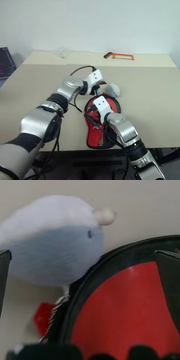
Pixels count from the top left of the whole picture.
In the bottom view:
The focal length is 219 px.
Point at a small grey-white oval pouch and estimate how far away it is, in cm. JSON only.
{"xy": [51, 238], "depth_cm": 14.4}
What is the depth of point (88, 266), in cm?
15.9
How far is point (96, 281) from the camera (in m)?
0.165
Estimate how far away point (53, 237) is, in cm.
14.4
